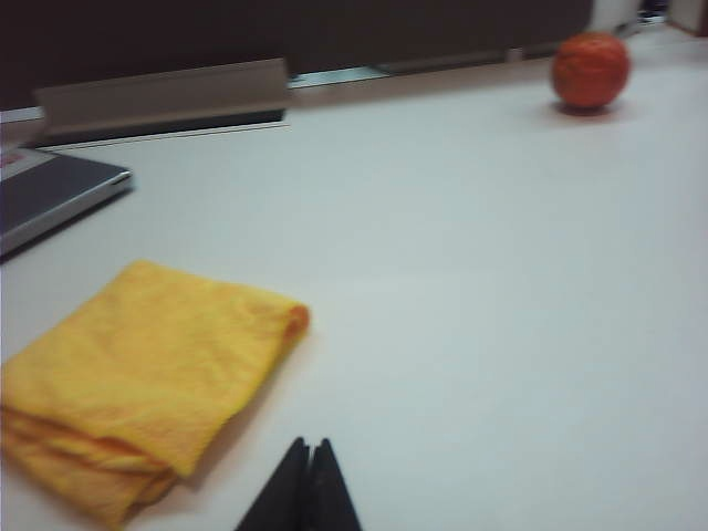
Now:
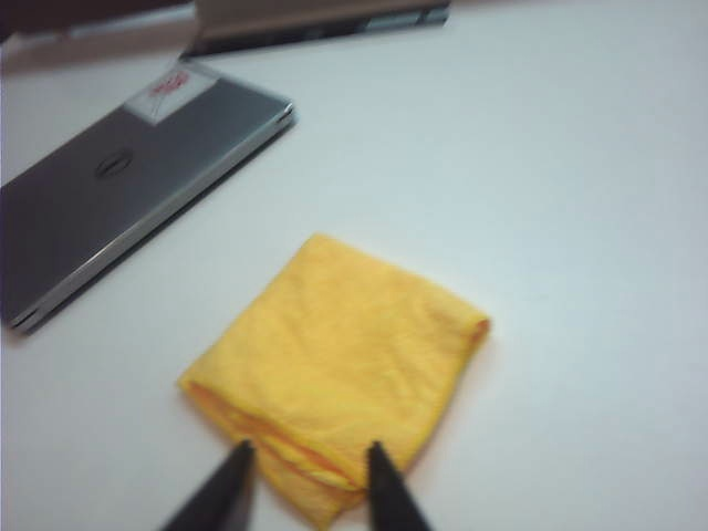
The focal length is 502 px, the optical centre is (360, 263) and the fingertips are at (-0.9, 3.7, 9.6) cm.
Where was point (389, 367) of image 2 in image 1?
[205, 360]
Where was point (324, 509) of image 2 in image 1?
[117, 500]
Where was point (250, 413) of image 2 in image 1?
[36, 414]
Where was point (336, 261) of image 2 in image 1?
[159, 280]
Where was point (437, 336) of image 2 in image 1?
[256, 327]
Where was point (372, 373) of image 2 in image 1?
[186, 367]
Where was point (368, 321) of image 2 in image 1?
[188, 326]
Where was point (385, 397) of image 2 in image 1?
[199, 386]
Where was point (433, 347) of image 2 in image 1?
[251, 336]
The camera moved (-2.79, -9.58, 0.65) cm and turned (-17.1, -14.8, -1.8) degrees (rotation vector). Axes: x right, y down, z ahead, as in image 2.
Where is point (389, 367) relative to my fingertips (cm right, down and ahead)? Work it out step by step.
In image 1: (205, 360)
Lens distortion: small
With the camera's turn undone = (205, 360) rotated by (17.1, 14.8, 1.8) degrees = (341, 204)
Parallax in y = 204 - 367 = -163 px
Pixels from centre = 204 - 263 = -59 px
Depth = (focal length × move down - pixels from centre × move ahead) / parallax = (502 × (-9.58) - (-59) × 0.65) / (-163) = (-4809.16 - (-38.35)) / (-163) = -4770.81 / (-163) = 29.3 cm
Right of the camera = (x - centre x) × depth / focal length = (389 - 360) × 29.3 / 502 = 1.7 cm
Down from the camera = (y - centre y) × depth / focal length = (367 - 263) × 29.3 / 502 = 6.1 cm
From the fingertips = (right, down, depth) - fingertips = (1.7, 6.1, 29.3) - (-0.9, 3.7, 9.6) = (2.6, 2.4, 19.7) cm
Is that point where the fingertips would close? no
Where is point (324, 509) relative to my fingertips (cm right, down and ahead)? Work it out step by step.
In image 1: (117, 500)
Lens distortion: small
With the camera's turn undone = (117, 500) rotated by (17.1, 14.8, 1.8) degrees = (272, 319)
Parallax in y = 319 - 509 = -190 px
Pixels from centre = 319 - 263 = 56 px
Depth = (focal length × move down - pixels from centre × move ahead) / parallax = (502 × (-9.58) - 56 × 0.65) / (-190) = (-4809.16 - 36.4) / (-190) = -4845.56 / (-190) = 25.5 cm
Right of the camera = (x - centre x) × depth / focal length = (324 - 360) × 25.5 / 502 = -1.8 cm
Down from the camera = (y - centre y) × depth / focal length = (509 - 263) × 25.5 / 502 = 12.5 cm
From the fingertips = (right, down, depth) - fingertips = (-1.8, 12.5, 25.5) - (-0.9, 3.7, 9.6) = (-0.9, 8.8, 15.9) cm
Is that point where the fingertips would close? no
